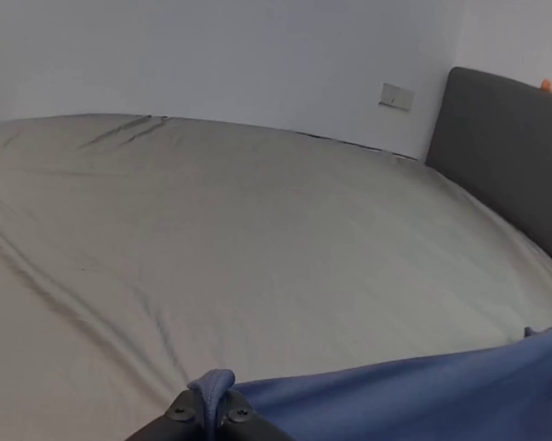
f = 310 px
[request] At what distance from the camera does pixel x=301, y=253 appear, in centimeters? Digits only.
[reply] 48.8
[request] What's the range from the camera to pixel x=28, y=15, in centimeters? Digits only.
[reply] 77.3
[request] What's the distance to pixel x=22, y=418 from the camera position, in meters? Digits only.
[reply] 0.164
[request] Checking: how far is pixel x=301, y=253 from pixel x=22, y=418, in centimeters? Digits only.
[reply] 42.5
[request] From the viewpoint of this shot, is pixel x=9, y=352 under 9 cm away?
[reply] No
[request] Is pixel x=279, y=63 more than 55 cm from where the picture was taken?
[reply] Yes
